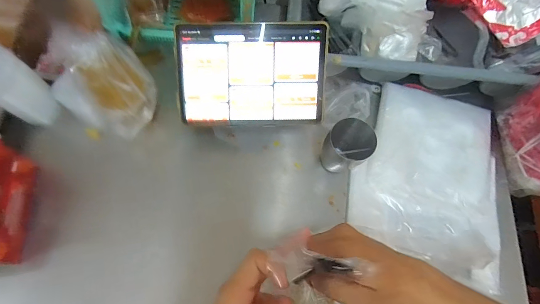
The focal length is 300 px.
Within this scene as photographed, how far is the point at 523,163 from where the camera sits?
0.58 m

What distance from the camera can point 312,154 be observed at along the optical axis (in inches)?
23.32

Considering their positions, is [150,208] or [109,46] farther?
[150,208]

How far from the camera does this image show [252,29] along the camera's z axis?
0.50 meters

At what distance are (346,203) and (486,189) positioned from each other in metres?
0.25

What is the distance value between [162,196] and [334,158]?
33.3 cm

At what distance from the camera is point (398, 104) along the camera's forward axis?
1.962 feet

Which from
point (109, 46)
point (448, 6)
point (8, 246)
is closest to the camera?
point (109, 46)

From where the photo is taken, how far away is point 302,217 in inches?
23.02

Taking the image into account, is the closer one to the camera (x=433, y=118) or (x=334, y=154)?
(x=334, y=154)

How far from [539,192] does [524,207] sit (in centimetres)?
13.4

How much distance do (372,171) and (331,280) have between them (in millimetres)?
339

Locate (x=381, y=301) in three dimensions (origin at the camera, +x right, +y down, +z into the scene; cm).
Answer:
(9.5, 12.9, 26.5)

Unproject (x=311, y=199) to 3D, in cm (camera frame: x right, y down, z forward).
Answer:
(7.8, 9.2, 58.5)

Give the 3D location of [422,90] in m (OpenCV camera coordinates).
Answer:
(0.302, -0.122, 0.631)

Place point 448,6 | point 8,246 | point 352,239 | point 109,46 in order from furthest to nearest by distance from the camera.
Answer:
point 448,6 → point 8,246 → point 109,46 → point 352,239

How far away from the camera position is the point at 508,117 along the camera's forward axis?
1.990 ft

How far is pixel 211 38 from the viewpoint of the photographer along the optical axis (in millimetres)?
499

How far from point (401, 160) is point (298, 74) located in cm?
24.5

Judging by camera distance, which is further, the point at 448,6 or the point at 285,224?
the point at 448,6

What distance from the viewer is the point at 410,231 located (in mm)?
544

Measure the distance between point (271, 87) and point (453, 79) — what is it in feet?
1.18

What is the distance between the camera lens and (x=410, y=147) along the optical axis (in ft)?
1.87
